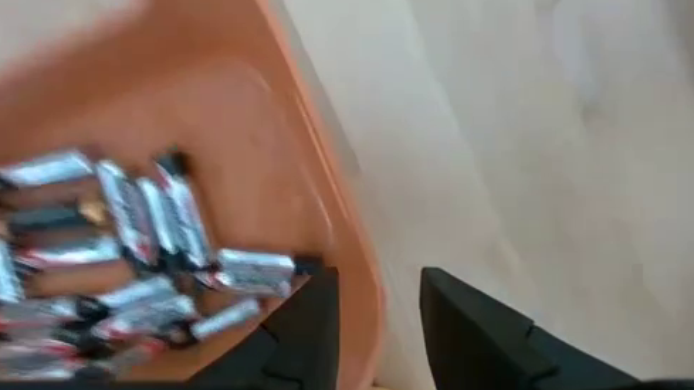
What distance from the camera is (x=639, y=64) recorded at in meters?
0.188

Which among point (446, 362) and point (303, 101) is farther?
point (303, 101)

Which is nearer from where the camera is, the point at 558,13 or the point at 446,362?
the point at 446,362

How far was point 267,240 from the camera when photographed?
20.0cm

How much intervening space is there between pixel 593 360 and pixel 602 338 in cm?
16.0

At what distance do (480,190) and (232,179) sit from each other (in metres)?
0.106

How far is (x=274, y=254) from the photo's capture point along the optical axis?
0.200 metres

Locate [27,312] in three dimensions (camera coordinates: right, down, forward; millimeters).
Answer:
(-147, 54, 206)

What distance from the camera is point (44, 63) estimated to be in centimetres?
19.7

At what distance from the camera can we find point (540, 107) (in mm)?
191

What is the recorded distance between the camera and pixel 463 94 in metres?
0.192

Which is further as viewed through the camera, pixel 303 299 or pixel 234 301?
pixel 234 301

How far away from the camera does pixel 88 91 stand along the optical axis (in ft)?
0.649

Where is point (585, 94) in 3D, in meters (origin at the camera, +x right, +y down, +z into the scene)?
(0.098, -0.041, 0.190)

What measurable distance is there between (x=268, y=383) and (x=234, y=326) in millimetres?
158

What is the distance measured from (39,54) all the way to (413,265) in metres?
0.188

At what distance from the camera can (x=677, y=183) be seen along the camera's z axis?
0.192 metres

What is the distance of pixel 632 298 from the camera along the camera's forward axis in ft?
0.646

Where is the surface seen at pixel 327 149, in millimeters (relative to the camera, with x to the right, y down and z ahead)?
(-8, -19, 192)

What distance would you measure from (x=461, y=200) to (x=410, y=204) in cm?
2.2

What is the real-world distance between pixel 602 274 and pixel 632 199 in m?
0.034
